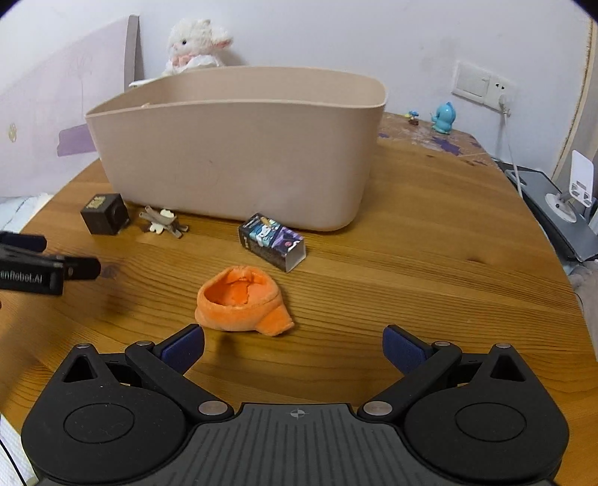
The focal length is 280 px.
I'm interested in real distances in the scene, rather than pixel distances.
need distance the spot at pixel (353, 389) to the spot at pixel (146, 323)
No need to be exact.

around 15 centimeters

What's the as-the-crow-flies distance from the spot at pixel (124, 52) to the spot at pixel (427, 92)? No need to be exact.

around 75 centimeters

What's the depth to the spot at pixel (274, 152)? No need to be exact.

around 18 centimeters

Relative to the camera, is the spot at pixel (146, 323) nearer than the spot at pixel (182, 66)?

yes

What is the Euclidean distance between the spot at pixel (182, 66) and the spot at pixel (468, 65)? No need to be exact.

around 63 centimeters

